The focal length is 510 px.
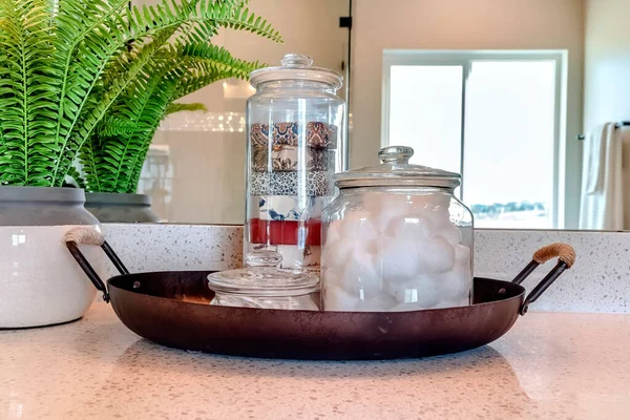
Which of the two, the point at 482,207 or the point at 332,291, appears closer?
the point at 332,291

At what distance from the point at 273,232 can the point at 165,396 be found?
338mm

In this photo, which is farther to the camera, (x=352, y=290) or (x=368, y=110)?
(x=368, y=110)

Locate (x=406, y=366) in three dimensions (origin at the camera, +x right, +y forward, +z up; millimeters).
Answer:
(88, 484, -150)

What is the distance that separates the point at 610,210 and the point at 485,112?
30 centimetres

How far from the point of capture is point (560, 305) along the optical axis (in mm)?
833

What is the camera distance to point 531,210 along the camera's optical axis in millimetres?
982

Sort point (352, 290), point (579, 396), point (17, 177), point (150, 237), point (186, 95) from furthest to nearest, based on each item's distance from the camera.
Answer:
1. point (186, 95)
2. point (150, 237)
3. point (17, 177)
4. point (352, 290)
5. point (579, 396)

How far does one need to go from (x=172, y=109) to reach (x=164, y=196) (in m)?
0.18

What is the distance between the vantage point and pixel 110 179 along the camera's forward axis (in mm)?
972

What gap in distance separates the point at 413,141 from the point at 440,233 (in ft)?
1.58

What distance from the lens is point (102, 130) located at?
2.89 ft

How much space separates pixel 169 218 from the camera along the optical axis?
3.34 ft

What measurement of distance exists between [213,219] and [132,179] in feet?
0.58

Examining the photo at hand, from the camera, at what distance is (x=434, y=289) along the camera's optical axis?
21.4 inches

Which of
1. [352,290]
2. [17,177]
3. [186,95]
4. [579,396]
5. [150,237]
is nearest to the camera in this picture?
[579,396]

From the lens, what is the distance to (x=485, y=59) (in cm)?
101

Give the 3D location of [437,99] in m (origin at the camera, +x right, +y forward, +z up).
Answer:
(0.24, 1.01, 0.22)

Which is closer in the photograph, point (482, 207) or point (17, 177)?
point (17, 177)

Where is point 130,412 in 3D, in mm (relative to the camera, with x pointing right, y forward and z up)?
(-132, 363, -145)

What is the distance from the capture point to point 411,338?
0.46 m

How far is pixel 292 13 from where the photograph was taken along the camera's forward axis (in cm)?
105

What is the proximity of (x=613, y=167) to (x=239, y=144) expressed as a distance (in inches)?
28.6
